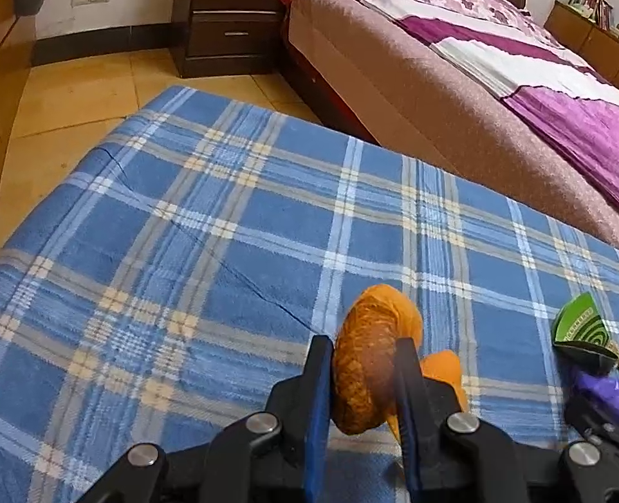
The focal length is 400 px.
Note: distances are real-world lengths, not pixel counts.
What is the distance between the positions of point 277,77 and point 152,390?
1624 mm

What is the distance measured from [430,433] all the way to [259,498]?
3.7 cm

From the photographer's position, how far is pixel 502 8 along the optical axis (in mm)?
1636

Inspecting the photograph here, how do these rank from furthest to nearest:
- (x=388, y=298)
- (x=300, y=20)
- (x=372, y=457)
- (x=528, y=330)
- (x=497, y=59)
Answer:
(x=300, y=20), (x=497, y=59), (x=528, y=330), (x=372, y=457), (x=388, y=298)

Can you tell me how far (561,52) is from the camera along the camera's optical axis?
5.379 feet

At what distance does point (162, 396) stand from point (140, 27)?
5.890ft

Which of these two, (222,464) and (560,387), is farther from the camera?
(560,387)

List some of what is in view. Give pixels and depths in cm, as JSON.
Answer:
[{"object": "blue plaid table", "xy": [179, 240], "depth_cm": 21.3}, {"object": "crumpled orange wrapper", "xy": [365, 361], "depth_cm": 10.6}]

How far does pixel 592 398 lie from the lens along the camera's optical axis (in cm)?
17.8

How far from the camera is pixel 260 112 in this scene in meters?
0.313

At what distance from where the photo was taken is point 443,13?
1211mm

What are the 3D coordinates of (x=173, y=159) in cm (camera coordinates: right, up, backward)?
(-9.4, 6.1, -25.4)

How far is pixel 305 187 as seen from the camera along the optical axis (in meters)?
0.267

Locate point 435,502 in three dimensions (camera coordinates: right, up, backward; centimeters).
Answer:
(2.3, -4.9, -6.3)

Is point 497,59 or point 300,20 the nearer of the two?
point 497,59

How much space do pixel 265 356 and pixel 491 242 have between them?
19.6 centimetres

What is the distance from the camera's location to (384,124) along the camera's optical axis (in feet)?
3.496

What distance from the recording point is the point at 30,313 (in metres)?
0.159
